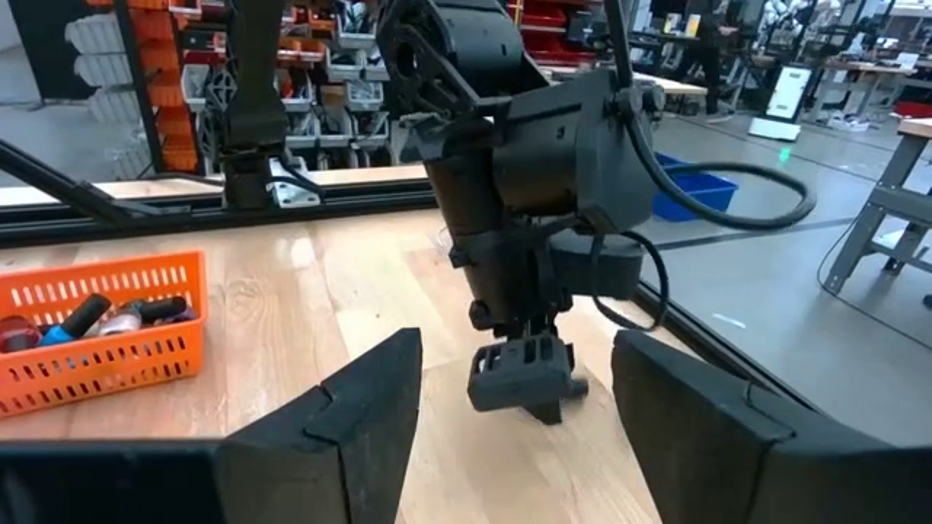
- From the wrist camera, does the orange tray at column 53, row 376 show up left or right of the gripper?
- left
- Report the orange tray at column 53, row 376's offset above or below the gripper's aim line in the gripper's frame. I need it in inches. Round it.
- down: 5 inches
- Along the direction of approach, how far does the orange tray at column 53, row 376 lie ahead of the tips? I need it in inches. Round it.
- approx. 6 inches
